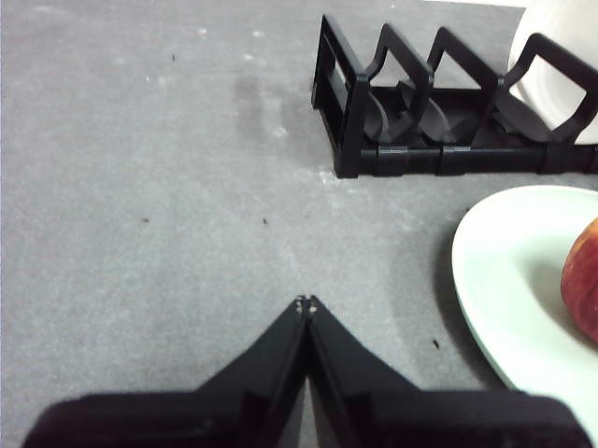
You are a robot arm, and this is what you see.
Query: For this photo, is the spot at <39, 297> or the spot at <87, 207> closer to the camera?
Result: the spot at <39, 297>
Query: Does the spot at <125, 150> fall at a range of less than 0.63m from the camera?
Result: yes
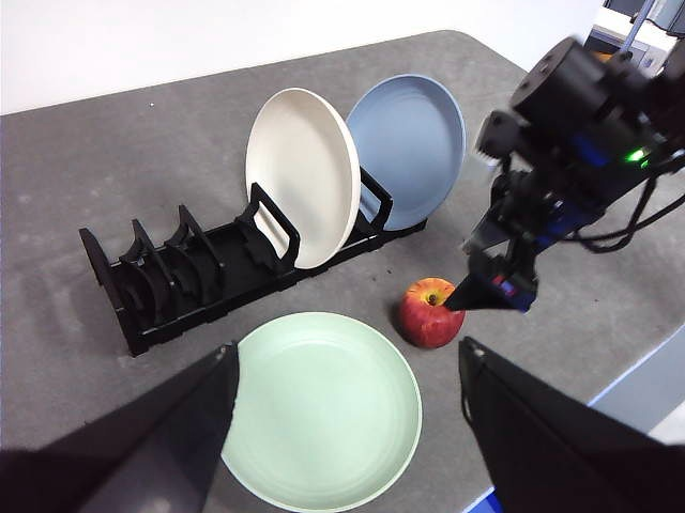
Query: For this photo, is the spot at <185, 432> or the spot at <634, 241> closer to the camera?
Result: the spot at <185, 432>
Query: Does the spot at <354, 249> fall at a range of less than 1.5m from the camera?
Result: yes
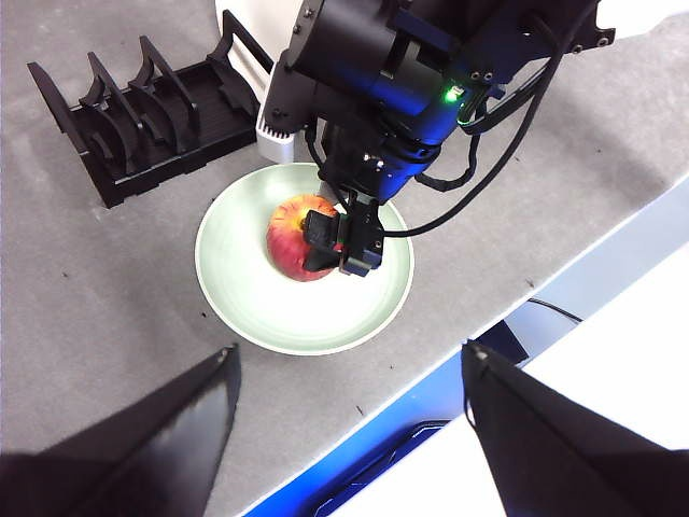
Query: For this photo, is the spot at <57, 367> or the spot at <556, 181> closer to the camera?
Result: the spot at <57, 367>
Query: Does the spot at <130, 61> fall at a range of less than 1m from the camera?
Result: yes
